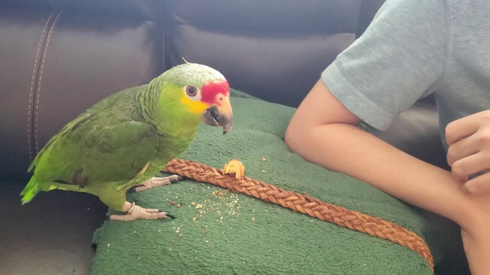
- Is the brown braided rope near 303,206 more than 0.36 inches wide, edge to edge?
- yes
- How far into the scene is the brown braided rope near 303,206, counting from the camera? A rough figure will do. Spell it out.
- nineteen inches
